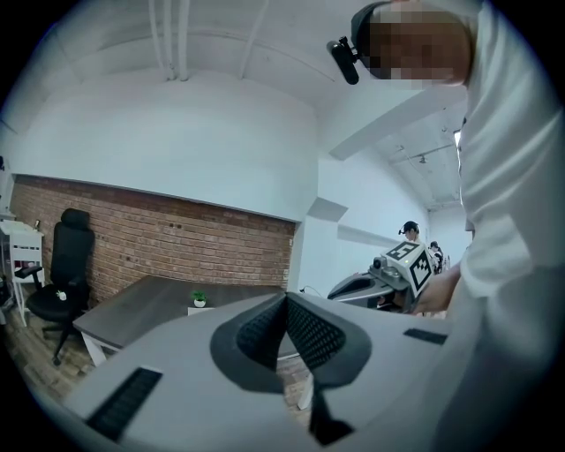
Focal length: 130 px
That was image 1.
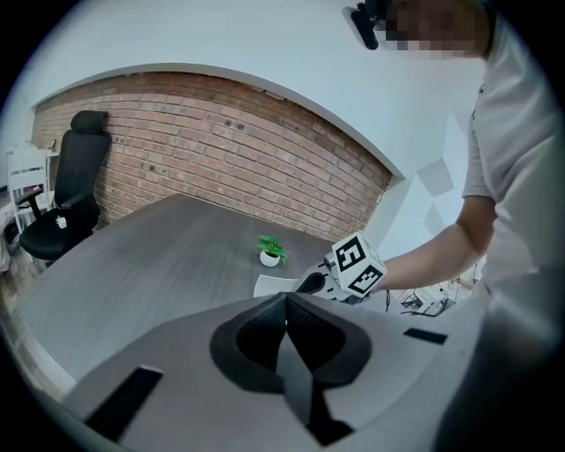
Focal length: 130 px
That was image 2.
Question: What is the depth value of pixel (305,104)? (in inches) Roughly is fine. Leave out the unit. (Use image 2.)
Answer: 20

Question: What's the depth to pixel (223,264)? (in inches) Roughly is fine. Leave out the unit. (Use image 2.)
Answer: 13

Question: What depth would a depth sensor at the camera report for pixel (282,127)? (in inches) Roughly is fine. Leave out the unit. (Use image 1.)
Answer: 49

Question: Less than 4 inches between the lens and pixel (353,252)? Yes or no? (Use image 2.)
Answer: No

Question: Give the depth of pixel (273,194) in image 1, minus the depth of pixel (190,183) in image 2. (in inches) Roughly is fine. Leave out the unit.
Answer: 20

